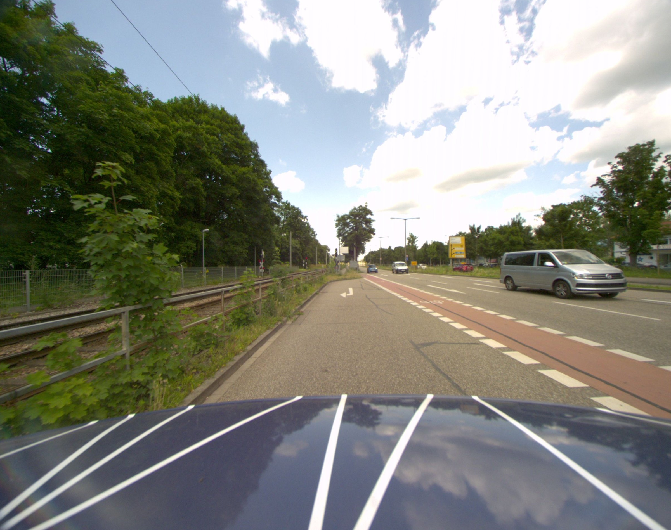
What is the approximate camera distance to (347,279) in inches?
1041

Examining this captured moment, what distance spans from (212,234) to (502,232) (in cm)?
4202

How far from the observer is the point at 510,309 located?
27.0 ft

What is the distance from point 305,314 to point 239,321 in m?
3.44

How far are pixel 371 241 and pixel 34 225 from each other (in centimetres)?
4419

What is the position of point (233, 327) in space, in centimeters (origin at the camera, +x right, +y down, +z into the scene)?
(-214, 133, 546)

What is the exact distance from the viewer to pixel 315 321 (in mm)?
7645

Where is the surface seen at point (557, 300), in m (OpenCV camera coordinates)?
(8.61, 1.39, 9.53)

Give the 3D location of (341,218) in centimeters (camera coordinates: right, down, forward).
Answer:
(112, -869, 4770)

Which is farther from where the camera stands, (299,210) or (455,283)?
(299,210)

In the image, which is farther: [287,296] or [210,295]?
[210,295]

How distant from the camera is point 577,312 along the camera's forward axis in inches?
293

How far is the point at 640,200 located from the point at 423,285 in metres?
28.6

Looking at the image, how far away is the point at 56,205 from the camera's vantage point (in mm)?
13522

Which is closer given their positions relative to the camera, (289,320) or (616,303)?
(289,320)

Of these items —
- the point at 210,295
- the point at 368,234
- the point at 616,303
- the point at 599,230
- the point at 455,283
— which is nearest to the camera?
the point at 616,303

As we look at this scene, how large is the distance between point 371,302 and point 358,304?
0.63m

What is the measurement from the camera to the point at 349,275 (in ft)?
92.6

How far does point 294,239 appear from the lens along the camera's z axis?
6760 cm

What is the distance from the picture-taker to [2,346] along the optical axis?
19.4 ft

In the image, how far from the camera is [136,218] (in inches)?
714

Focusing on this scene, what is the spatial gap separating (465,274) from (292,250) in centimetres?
4354

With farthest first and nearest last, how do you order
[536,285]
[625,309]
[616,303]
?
[536,285] → [616,303] → [625,309]
